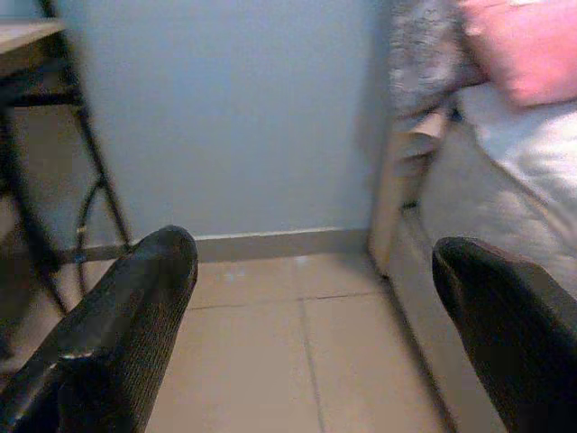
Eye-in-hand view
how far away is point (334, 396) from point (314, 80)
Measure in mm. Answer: Somewhere around 704mm.
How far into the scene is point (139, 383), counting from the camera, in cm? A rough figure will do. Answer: I'd estimate 6cm.
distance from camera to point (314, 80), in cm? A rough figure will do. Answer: About 83cm.
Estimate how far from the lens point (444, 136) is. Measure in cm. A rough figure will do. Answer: Somewhere near 70cm.
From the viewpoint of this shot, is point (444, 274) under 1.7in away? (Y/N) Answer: N
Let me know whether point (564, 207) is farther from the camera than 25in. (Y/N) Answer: N
